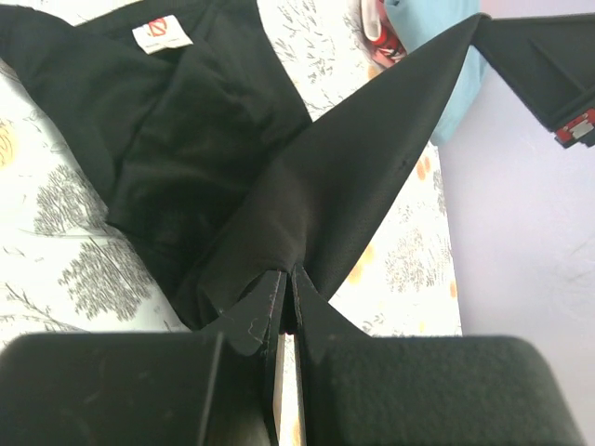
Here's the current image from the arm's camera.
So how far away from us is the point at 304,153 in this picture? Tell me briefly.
Close to 22.8 cm.
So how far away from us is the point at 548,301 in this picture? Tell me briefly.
Close to 63.2 cm.
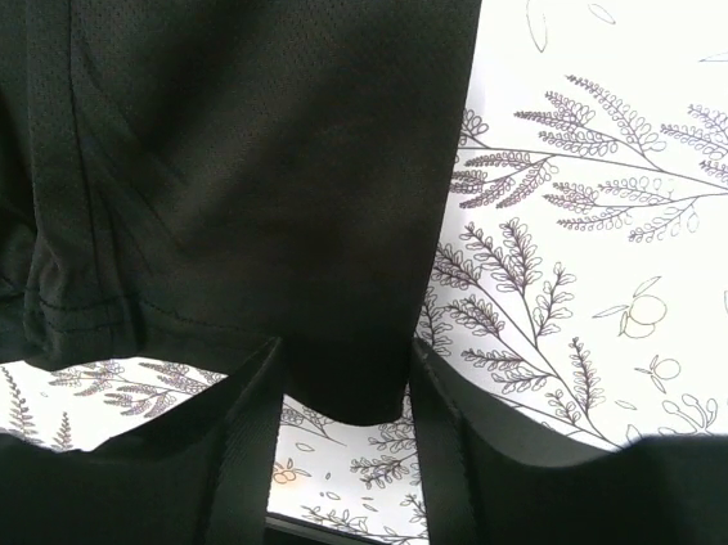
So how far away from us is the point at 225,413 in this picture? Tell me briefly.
Close to 9.0 cm.
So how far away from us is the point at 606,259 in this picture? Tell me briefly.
Close to 13.4 cm.
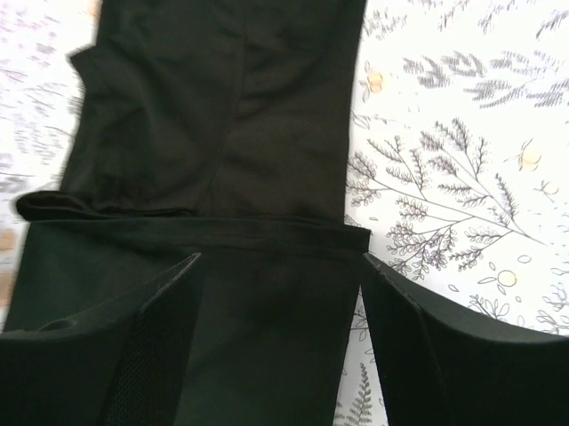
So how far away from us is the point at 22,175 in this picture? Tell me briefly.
Close to 28.9 cm.
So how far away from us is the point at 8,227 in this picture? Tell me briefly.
Close to 28.5 cm.
